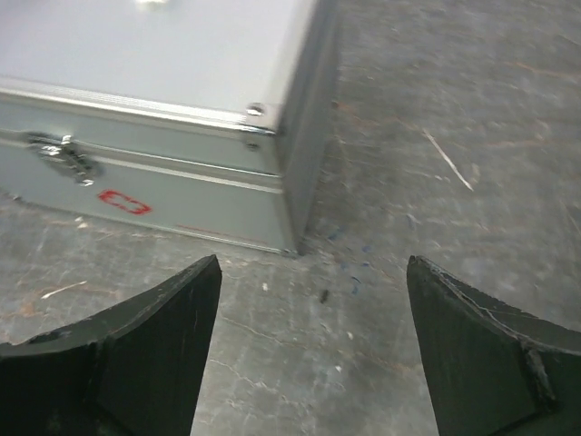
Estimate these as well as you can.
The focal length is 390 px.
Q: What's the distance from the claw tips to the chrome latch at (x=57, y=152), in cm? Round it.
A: About 15 cm
